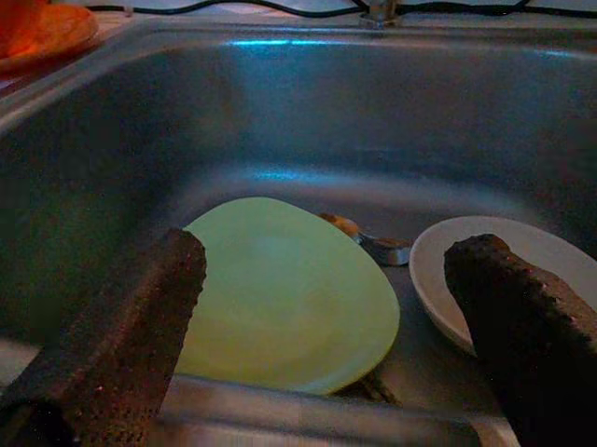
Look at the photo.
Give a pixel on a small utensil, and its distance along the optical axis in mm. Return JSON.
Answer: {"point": [372, 244], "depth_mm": 388}
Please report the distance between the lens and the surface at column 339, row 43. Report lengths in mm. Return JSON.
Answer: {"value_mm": 371}
